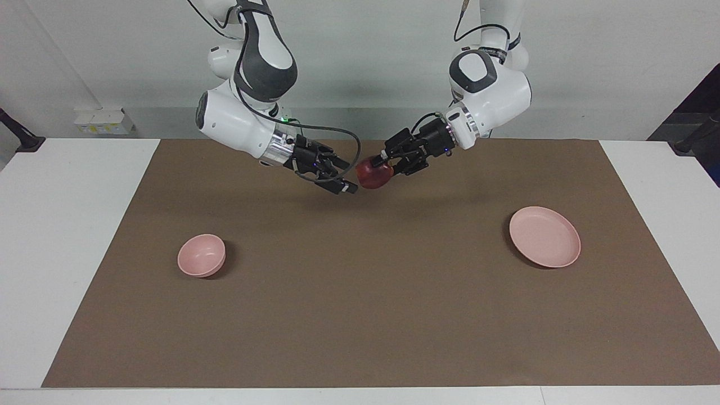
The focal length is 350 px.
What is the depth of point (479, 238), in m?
1.006
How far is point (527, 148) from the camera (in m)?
1.218
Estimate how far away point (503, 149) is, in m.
1.210
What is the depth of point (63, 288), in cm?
90.0
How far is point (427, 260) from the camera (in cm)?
96.4
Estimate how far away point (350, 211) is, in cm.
105.8
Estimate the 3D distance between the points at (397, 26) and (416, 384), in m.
1.432
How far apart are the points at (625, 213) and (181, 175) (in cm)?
141.8
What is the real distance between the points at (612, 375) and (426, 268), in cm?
48.2
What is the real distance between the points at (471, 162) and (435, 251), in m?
0.376
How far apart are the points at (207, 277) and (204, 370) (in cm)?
23.0
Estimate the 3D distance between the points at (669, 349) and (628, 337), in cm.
9.3
